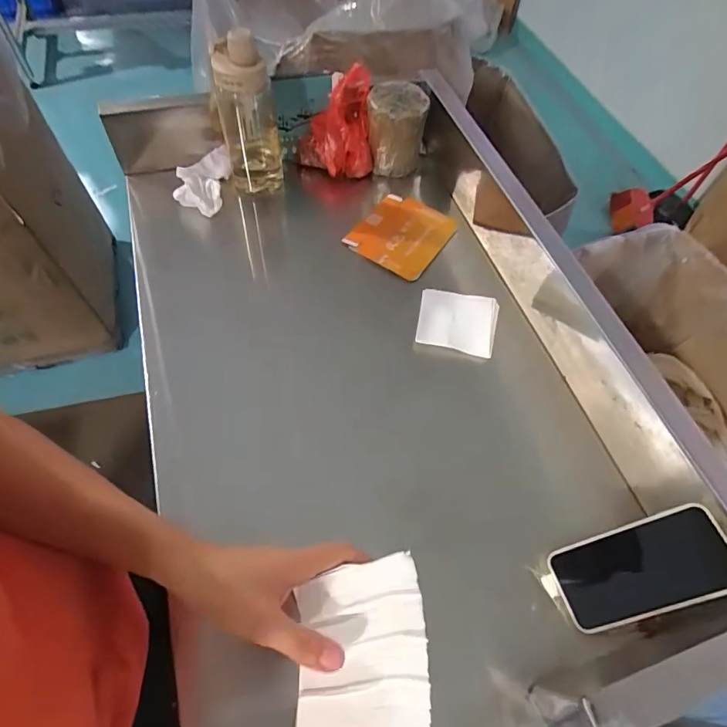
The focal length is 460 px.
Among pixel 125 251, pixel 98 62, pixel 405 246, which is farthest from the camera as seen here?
pixel 98 62

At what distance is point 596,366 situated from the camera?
22.00 inches

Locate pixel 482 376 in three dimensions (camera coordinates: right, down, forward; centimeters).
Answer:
(15.7, 1.7, 60.0)

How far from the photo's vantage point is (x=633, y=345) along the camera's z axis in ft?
1.650

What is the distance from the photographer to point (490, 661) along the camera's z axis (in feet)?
1.380

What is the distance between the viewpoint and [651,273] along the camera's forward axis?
3.000 feet

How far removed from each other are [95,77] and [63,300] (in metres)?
1.541

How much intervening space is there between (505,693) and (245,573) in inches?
10.50

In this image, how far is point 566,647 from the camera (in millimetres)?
435

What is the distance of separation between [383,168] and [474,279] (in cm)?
26.2

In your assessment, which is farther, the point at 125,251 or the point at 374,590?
the point at 125,251

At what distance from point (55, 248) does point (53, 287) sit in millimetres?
109

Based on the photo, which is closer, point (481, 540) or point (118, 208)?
point (481, 540)

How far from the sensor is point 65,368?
1.506 metres

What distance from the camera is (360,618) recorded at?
35.6cm

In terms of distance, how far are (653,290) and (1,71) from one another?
1.590 metres

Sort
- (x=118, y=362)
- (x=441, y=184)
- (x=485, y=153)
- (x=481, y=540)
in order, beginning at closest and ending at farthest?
(x=481, y=540), (x=485, y=153), (x=441, y=184), (x=118, y=362)

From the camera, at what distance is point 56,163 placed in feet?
4.296

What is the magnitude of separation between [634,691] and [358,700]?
0.203 meters

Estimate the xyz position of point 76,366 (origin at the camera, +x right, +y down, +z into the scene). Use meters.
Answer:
(-0.960, 0.009, 1.520)

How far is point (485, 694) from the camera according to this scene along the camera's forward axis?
40.6cm

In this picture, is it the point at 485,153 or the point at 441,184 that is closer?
the point at 485,153

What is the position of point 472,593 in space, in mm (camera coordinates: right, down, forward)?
(109, 229, 453)
